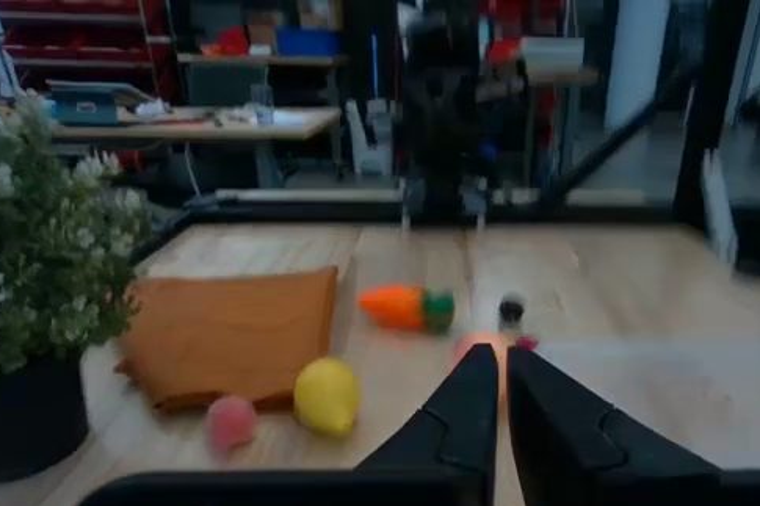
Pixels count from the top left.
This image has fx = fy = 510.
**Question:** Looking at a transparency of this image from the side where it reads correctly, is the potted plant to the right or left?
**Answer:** left

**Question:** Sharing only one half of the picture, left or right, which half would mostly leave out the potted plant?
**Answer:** right

